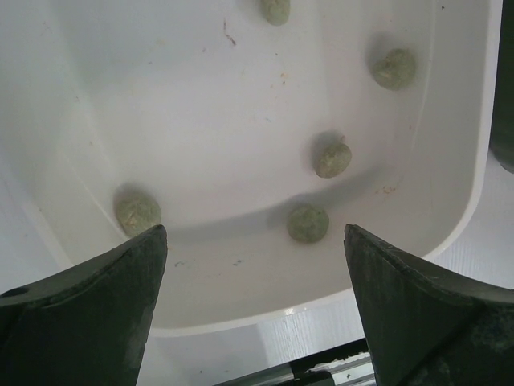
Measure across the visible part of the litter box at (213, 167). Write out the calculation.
Real size ≈ 30.0 cm
Endpoints: (9, 167), (483, 167)
Size in pixels = 483 - 9 = 474 px
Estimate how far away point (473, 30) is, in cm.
20.9
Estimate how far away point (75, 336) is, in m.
0.08
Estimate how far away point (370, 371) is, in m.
0.37
